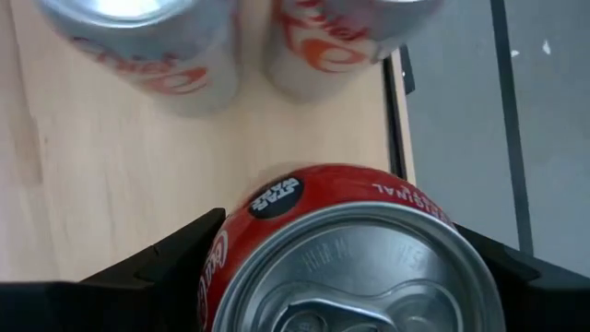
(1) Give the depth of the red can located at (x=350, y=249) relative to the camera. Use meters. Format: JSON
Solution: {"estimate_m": 0.063}
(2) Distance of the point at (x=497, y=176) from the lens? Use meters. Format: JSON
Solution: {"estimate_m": 1.313}
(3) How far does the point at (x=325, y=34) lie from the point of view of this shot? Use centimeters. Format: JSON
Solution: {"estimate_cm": 11.4}
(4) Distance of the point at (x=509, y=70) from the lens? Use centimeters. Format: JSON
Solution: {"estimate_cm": 130.8}
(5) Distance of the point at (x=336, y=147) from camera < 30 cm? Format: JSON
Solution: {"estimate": true}
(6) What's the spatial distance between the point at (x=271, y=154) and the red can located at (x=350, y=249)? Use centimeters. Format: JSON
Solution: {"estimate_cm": 15.6}
